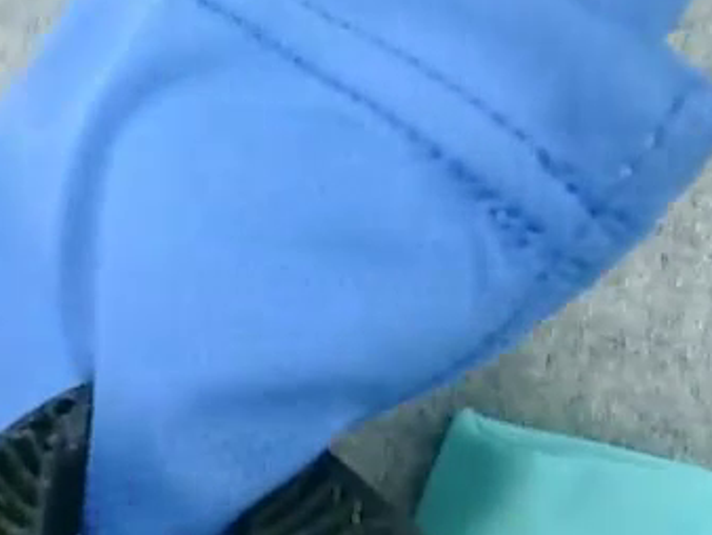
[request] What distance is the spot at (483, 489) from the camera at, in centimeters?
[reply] Somewhere near 23.8 cm.
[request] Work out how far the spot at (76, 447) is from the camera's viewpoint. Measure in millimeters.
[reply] Roughly 118 mm.
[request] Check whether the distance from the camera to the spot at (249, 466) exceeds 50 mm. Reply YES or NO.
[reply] YES
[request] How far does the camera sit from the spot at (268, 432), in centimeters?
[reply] 11.3 cm, roughly.
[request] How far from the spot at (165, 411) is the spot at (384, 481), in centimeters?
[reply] Estimated: 14.6 cm.
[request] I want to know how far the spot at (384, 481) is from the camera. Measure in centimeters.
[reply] The depth is 25.2 cm.
